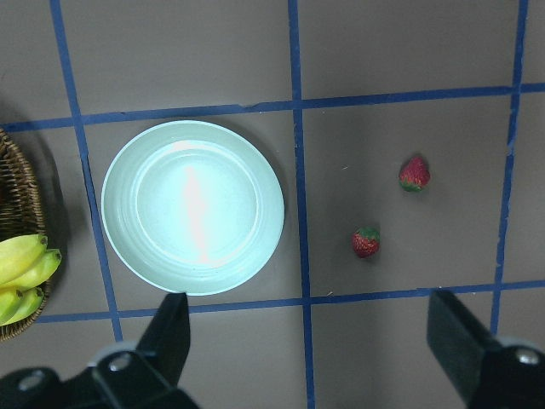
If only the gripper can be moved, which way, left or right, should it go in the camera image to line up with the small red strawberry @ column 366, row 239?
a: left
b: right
b: right
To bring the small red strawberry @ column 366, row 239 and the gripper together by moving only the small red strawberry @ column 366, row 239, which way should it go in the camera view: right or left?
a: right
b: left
b: left
